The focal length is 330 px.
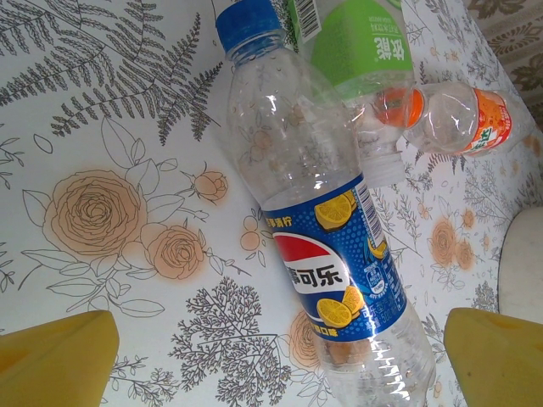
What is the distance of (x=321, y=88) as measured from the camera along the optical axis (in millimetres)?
160

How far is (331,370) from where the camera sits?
0.598 feet

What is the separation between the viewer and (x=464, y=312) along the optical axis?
0.281 ft

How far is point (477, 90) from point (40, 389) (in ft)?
1.045

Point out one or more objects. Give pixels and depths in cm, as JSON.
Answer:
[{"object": "blue label", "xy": [327, 280], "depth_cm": 16.0}, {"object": "green-labelled bottle", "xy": [361, 38], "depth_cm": 18.3}]

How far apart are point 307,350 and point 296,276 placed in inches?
2.70

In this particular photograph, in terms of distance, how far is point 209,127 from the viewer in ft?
0.594

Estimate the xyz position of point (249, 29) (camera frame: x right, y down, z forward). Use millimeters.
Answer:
(-12, -80, 151)

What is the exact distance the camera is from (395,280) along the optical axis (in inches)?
6.78

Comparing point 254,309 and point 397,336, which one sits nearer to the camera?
point 397,336

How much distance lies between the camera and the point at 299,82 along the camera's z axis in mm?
155

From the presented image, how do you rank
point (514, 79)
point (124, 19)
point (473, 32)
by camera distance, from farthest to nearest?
1. point (514, 79)
2. point (473, 32)
3. point (124, 19)

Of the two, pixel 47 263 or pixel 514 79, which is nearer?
pixel 47 263

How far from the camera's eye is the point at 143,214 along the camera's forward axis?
159 millimetres

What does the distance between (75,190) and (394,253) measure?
227 millimetres

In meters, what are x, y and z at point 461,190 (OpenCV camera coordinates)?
(0.191, -0.014, 0.337)

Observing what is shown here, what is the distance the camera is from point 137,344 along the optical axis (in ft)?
0.502

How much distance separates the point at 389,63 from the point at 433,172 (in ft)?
0.516
